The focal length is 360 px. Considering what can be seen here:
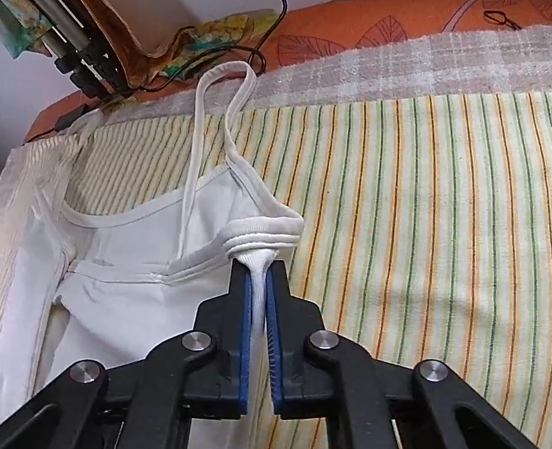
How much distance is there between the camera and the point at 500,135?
147mm

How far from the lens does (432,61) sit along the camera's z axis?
0.183 meters

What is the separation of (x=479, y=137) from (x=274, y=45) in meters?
0.178

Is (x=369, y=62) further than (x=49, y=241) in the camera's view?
No

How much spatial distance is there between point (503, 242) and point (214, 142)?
0.186 metres

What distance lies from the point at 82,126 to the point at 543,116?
418 millimetres

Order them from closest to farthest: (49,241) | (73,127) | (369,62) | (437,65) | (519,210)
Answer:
1. (519,210)
2. (437,65)
3. (369,62)
4. (49,241)
5. (73,127)

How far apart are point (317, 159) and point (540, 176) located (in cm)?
11.8

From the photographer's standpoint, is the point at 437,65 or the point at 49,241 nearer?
the point at 437,65

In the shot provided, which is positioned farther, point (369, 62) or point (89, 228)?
point (89, 228)

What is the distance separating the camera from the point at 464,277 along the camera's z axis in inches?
5.24

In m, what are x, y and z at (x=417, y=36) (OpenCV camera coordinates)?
(0.098, -0.122, 0.201)

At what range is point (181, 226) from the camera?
210 mm

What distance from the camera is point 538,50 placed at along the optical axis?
15.0 centimetres

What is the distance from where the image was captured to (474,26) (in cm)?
18.2

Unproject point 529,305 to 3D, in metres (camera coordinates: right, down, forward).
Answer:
(0.102, 0.036, 0.115)

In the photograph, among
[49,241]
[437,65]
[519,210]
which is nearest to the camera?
[519,210]

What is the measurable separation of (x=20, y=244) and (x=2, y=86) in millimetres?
400

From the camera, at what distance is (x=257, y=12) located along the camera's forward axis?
0.281 meters

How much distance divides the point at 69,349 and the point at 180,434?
0.208 m

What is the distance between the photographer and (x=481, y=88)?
16.2cm

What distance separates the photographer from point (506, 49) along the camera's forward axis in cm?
16.1

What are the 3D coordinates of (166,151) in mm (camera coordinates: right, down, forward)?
(-82, -54, 254)
